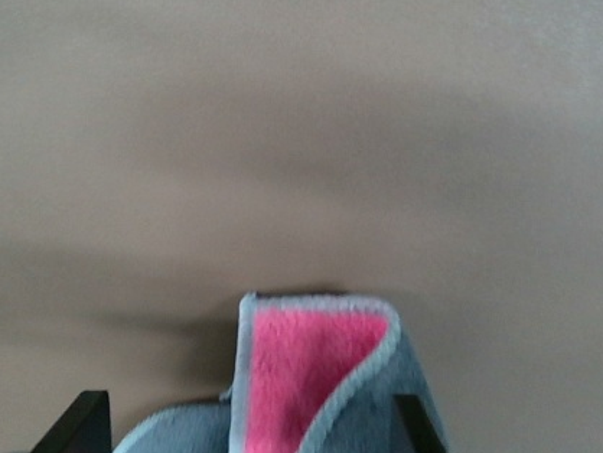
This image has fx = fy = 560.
Can you tell how far the surface at (593, 329) is from the camera? Reply in plain English. About 0.237 metres from the camera.
Give me the depth of the towel at (303, 439). Reply in plain English. 0.185 metres, roughly.
Is the surface at (524, 114) more distant from the camera than 0.1 metres? Write 1 for yes and 0 for no. 1
Quick check: how far is the surface at (85, 44) from the towel at (303, 439)? Reply in plain English. I'd say 0.148 metres.
depth of the surface at (165, 336)
Reply in plain English. The camera is 0.217 metres from the surface at (165, 336).
Between the surface at (165, 336) and the surface at (371, 64), what's the distance? Reply in plain English. 0.128 metres
Taking depth into account, what's the distance between the surface at (524, 114) and the surface at (593, 329)? Reply in plain English. ~0.100 metres
How much more remote from the camera is the surface at (336, 267) than the surface at (85, 44)? Reply in plain English. The gap is 0.037 metres.
